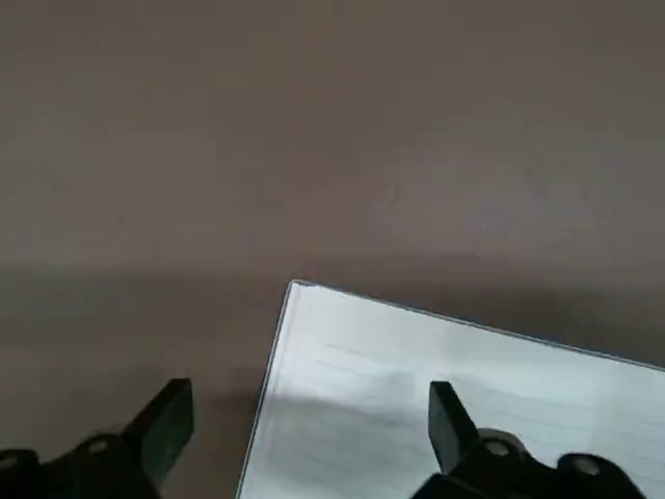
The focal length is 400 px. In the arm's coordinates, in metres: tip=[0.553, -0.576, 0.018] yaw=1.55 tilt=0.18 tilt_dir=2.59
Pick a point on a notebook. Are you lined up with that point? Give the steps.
Notebook: at (340, 431)
Where the gripper would land: (312, 376)
Error right in the picture: about 0.012 m
Error up in the picture: about -0.024 m
Picture right, in the arm's axes = (cos(yaw), sin(yaw)) = (cos(1.55), sin(1.55)) = (0.021, 1.000)
Picture up, in the arm's axes = (-sin(yaw), cos(yaw)) = (-1.000, 0.021)
Move = error right * picture right + error up * picture up = 0.012 * (0.021, 1.000) + (-0.024) * (-1.000, 0.021) = (0.024, 0.011) m
Goal = tip + move = (0.553, -0.576) + (0.024, 0.011) = (0.577, -0.565) m
Length of the move = sqrt(0.024^2 + 0.011^2) = 0.026 m
Lined up (within 0.02 m)? 0.026 >= 0.02, so no
